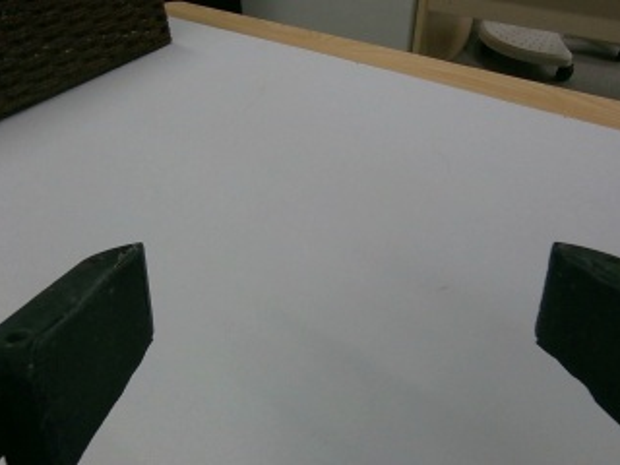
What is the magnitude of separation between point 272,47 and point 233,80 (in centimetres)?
8.5

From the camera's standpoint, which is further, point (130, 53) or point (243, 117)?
point (130, 53)

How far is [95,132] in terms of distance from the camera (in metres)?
0.357

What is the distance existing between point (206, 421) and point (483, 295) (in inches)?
6.05

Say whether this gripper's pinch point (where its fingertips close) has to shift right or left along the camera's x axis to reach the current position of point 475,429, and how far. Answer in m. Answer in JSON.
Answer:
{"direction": "right", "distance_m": 0.063}

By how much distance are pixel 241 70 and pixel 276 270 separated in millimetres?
271

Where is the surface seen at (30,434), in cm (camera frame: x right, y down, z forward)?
(-4.0, 2.9, 6.0)

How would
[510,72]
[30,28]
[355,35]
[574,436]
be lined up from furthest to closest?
1. [510,72]
2. [355,35]
3. [30,28]
4. [574,436]

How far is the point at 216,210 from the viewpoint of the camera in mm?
283

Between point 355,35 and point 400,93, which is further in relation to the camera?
point 355,35

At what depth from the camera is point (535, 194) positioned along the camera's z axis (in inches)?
11.13

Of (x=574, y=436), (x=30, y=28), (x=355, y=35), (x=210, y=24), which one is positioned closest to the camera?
(x=574, y=436)

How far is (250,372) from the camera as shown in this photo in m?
0.201

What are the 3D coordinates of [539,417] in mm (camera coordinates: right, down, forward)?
(99, 80, 182)

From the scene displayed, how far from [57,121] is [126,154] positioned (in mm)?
97

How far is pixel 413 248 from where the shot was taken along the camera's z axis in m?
0.252

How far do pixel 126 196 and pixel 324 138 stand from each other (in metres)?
0.156

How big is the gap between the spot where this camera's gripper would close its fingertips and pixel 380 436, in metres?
0.106

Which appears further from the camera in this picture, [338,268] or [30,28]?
[30,28]

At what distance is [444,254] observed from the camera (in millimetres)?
248

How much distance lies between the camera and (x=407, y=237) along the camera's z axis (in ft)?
0.851

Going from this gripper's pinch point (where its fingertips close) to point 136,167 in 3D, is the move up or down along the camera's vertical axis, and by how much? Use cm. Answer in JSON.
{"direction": "up", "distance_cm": 5.6}

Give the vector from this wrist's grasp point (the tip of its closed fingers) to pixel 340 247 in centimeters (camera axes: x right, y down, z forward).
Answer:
(1.0, 0.2, 14.3)

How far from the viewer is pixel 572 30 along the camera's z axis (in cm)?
119.3

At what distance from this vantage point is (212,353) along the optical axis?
8.21 inches

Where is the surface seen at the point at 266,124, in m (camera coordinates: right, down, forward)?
(-0.037, -0.091, 0.357)

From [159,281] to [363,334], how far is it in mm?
119
